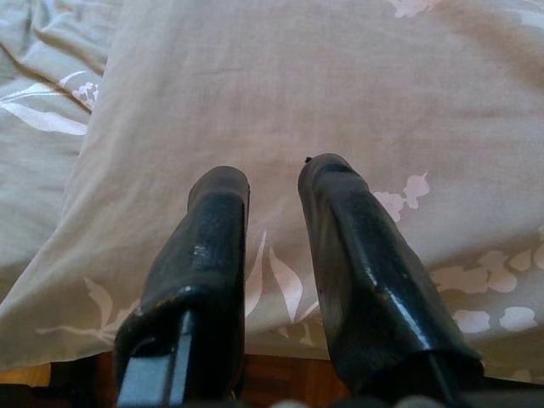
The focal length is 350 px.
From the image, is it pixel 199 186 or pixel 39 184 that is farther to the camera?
pixel 39 184

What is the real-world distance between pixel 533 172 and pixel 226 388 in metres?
0.187

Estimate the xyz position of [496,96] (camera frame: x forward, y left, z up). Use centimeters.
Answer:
(18.4, -12.4, 5.8)

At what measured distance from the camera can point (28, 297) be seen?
183 mm

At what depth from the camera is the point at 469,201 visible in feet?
0.575

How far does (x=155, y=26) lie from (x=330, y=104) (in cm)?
10.5

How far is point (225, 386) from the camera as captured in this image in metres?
0.074

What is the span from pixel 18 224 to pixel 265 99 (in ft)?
0.489

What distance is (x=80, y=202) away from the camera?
0.581 feet

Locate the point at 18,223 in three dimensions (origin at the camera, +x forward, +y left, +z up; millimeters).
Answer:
(180, 136, -12)

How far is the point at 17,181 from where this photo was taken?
17.7cm

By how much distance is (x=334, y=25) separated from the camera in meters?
0.193

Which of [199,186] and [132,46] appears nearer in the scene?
[199,186]

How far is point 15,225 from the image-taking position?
18.0cm

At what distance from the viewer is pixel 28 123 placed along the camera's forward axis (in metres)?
0.177

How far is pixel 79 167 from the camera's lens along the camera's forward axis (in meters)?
0.173

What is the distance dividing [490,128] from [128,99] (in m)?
0.193

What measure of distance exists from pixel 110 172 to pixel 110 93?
0.137ft

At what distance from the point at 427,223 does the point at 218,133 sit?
120 mm

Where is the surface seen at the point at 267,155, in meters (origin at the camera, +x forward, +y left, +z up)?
(0.182, 0.002, 0.024)

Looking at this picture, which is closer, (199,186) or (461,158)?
(199,186)
